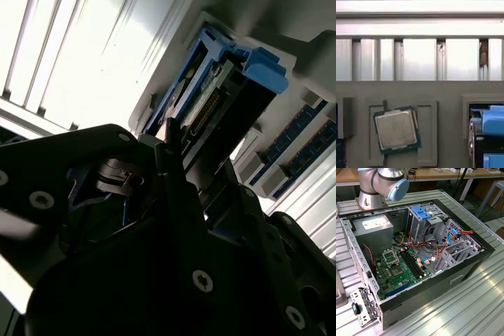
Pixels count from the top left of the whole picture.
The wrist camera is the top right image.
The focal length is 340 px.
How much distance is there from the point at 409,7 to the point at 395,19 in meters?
0.017

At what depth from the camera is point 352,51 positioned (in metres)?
0.335

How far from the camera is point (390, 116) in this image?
305 millimetres

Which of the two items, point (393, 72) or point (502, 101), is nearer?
point (502, 101)

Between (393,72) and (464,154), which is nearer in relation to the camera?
(464,154)

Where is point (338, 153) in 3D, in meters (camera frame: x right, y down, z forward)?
(-0.070, 0.061, 0.308)

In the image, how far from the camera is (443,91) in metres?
0.310

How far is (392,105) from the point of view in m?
0.314

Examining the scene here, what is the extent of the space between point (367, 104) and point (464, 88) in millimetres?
88

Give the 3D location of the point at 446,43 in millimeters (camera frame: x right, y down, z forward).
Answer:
(25, -38, 320)

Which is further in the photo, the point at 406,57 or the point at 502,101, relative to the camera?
the point at 406,57

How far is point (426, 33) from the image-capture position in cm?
32.2

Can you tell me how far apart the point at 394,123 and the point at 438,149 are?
0.046m

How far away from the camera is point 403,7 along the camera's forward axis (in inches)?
12.76

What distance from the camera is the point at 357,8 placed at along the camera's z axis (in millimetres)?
331

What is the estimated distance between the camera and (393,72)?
1.068 ft

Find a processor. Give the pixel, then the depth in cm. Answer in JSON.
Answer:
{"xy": [396, 130], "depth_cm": 30.3}

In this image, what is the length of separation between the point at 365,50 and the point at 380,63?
0.059 ft
